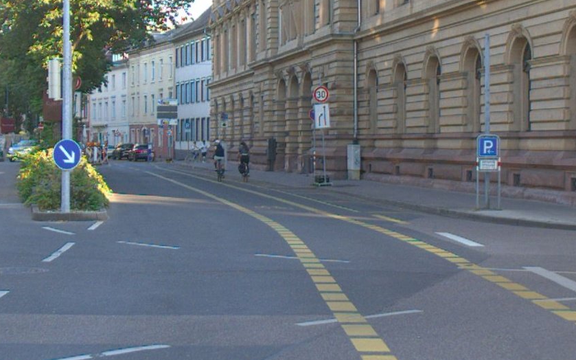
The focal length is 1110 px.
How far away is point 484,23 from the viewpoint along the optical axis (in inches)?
1311

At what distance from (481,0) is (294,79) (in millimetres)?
23043

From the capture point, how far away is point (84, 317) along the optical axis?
9878mm

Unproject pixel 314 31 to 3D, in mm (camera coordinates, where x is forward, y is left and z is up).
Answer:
(52990, -1286, 6757)

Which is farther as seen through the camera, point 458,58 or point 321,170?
point 321,170

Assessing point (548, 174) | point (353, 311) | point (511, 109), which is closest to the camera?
point (353, 311)

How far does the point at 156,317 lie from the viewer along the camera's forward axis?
1006 cm

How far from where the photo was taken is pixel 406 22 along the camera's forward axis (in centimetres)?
3951

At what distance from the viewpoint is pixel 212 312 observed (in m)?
10.3

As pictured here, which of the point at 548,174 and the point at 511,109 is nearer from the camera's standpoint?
the point at 548,174

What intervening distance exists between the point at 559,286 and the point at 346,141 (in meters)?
33.8

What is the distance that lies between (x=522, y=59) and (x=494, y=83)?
1235 millimetres

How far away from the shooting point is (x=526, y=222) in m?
24.2

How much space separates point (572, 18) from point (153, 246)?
1482 centimetres

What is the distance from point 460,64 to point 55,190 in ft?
52.5

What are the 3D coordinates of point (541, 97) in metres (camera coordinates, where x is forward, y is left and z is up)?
(29.59, -6.71, 2.09)

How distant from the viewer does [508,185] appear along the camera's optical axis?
31.6 meters

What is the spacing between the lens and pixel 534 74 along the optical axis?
3000cm

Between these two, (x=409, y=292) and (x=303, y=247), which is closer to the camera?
(x=409, y=292)

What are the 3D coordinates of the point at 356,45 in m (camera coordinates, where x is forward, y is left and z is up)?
(46.14, -2.87, 5.34)

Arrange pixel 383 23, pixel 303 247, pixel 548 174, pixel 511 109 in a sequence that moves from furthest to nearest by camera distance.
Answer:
pixel 383 23
pixel 511 109
pixel 548 174
pixel 303 247

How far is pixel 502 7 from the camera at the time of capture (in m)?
32.0

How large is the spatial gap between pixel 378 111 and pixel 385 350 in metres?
35.2
